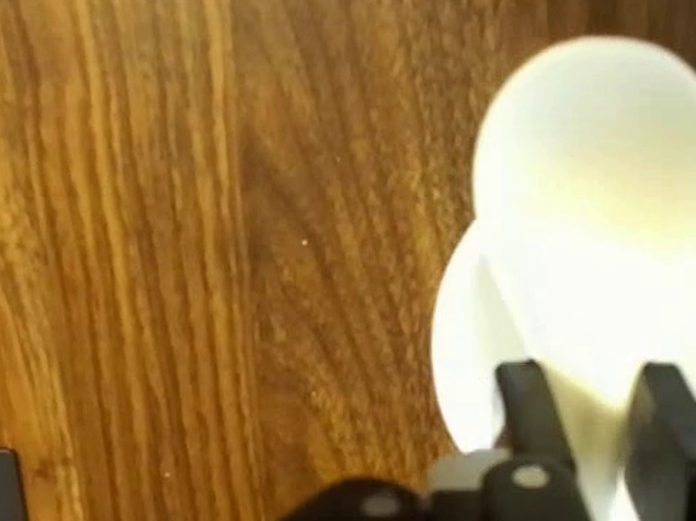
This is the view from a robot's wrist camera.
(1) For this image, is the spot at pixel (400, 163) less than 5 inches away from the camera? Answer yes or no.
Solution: no
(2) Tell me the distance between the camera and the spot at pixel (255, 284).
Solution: Estimated at 12.7 inches.
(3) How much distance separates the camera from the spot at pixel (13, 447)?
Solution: 14.0 inches from the camera.
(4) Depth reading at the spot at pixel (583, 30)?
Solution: Roughly 11.1 inches.
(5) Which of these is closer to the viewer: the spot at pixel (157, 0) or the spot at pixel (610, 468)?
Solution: Should be the spot at pixel (610, 468).
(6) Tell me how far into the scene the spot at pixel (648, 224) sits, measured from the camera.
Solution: 6.7 inches.
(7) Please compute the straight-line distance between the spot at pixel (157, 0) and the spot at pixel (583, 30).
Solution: I get 4.6 inches.
